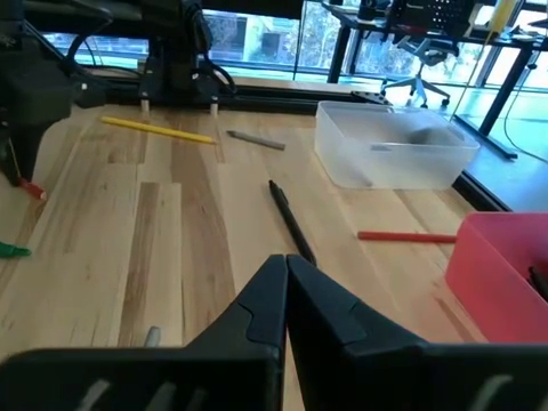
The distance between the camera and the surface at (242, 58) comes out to 3.4 metres.
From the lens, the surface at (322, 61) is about 3.4 metres away.
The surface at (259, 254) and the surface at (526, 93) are 4.8 metres apart.
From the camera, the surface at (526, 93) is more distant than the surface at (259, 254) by 3.7 metres.
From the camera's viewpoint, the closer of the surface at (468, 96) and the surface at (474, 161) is the surface at (474, 161).
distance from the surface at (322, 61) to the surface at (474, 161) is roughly 1.6 metres
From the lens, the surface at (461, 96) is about 3.5 metres away.
